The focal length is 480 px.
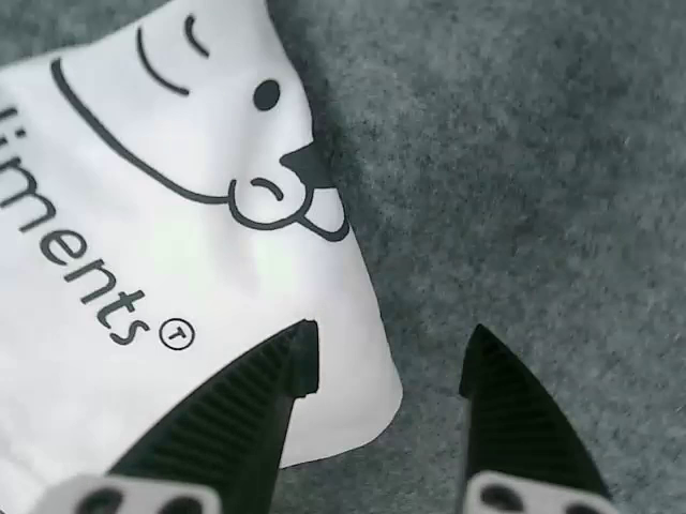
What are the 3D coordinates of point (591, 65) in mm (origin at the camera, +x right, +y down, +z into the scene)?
(89, -72, 182)

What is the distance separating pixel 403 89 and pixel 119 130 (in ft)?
0.32

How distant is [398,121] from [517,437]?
12.1 cm

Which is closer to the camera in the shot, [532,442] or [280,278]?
[532,442]

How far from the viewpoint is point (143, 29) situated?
156 mm

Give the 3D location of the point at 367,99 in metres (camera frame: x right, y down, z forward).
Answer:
(0.005, -0.057, 0.173)

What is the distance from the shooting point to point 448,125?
180 millimetres

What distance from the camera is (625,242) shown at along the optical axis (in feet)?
0.67

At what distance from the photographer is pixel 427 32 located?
0.17 meters

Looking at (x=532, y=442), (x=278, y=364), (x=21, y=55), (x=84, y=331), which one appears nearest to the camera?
(x=532, y=442)

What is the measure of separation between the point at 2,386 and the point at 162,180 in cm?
9.9

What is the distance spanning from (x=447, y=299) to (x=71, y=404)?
152 mm

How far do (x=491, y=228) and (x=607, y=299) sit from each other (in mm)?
63

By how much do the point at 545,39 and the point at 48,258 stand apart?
195 millimetres

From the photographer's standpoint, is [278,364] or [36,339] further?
[36,339]

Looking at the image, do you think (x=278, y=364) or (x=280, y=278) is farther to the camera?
(x=280, y=278)

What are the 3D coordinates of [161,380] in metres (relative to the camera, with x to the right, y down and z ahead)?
(-0.072, 0.046, 0.181)

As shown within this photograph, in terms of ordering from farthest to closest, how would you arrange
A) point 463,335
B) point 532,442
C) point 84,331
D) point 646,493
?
point 646,493, point 463,335, point 84,331, point 532,442

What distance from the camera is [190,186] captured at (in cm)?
16.9

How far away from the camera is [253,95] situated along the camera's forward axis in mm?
164

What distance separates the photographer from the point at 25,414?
0.18 metres

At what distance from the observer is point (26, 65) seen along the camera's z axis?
156 millimetres

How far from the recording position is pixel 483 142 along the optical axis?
18.4cm
